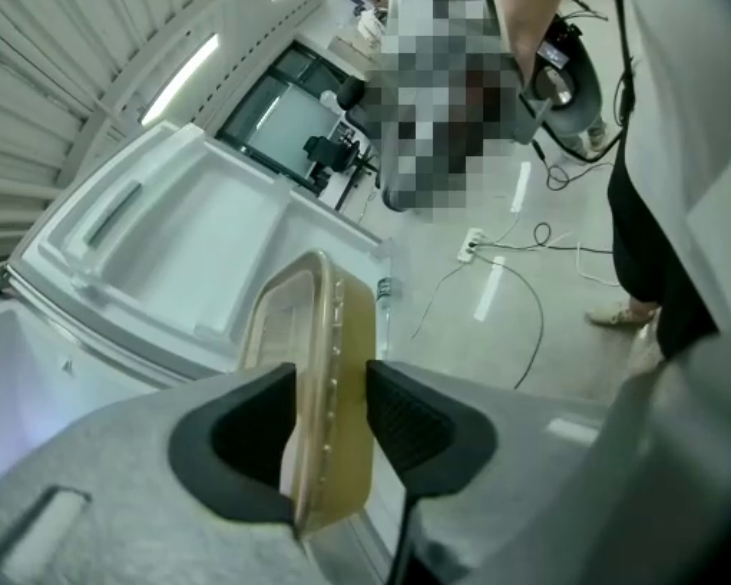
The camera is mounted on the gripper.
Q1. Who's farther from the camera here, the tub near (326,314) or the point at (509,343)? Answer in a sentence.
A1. Depth comparison of the tub near (326,314) and the point at (509,343): the farther is the point at (509,343).

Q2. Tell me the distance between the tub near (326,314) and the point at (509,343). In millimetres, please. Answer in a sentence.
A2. The vector from the tub near (326,314) to the point at (509,343) has a length of 1129 mm.

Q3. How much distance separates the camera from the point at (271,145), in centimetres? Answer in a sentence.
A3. The camera is separated from the point at (271,145) by 296.5 cm.

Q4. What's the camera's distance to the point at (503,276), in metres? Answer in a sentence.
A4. The point at (503,276) is at a depth of 1.081 m.

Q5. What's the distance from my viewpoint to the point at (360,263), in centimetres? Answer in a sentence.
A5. From the viewpoint of this photo, the point at (360,263) is 58.0 cm away.

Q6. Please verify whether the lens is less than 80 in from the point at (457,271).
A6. yes

